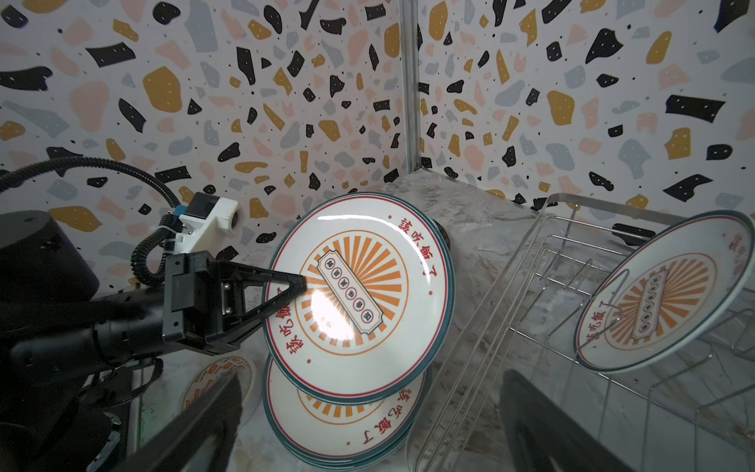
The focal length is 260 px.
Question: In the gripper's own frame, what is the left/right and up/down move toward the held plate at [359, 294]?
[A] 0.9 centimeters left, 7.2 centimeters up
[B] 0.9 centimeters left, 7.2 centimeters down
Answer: B

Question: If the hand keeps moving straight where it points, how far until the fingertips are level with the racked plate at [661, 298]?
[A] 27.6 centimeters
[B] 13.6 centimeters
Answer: B

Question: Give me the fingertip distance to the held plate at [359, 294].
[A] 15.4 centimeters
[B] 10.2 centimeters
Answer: A

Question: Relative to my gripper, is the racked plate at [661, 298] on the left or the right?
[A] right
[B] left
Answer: A

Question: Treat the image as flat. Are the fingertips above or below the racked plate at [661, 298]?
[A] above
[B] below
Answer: B

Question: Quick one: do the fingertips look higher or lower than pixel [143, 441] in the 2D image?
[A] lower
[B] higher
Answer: B

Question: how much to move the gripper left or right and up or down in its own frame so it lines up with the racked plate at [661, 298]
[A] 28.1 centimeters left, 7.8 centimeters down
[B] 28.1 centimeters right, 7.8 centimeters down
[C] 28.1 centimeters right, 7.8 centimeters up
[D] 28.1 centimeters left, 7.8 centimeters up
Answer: B

